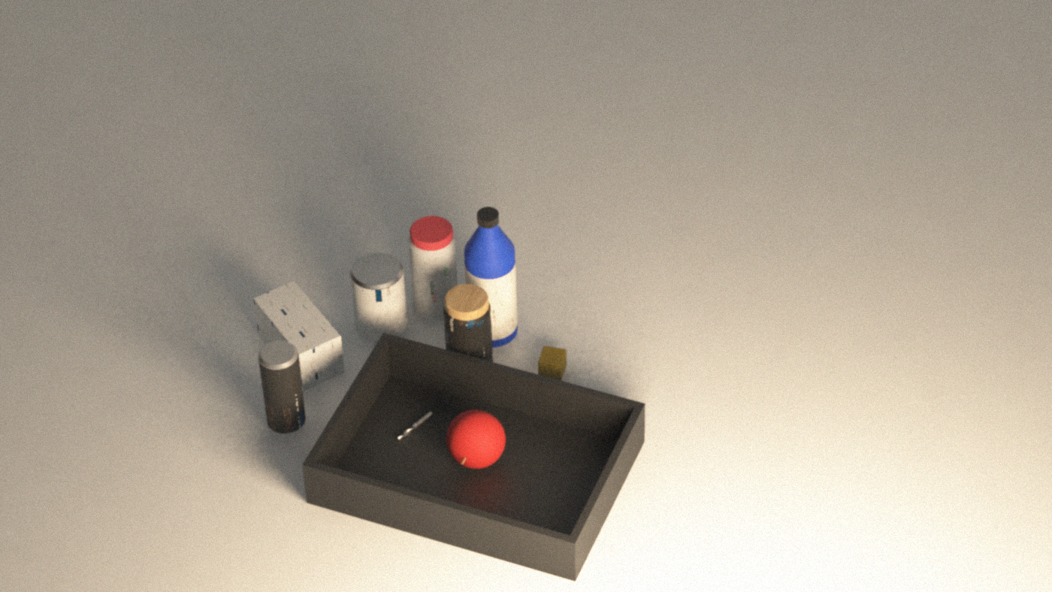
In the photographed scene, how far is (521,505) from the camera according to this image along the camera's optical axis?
3.415m

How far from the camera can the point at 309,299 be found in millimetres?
3604

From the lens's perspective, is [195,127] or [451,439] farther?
[195,127]

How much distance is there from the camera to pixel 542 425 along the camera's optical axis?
351.7 centimetres

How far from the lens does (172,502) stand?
11.271 ft

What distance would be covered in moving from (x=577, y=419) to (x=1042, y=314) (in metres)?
0.688

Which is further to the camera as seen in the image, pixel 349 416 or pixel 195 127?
pixel 195 127

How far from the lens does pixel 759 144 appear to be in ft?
12.883

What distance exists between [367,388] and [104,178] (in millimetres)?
648

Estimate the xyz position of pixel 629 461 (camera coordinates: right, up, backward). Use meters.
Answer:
(0.137, -0.219, -3.439)

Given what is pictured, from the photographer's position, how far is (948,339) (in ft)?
11.878

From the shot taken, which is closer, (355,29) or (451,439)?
(451,439)

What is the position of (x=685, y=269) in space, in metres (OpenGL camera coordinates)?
(0.229, 0.038, -3.734)

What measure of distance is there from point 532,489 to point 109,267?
0.757 metres

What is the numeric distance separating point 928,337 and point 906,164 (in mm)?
365

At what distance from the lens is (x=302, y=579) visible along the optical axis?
3.336m

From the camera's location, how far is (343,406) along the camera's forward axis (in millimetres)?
3451
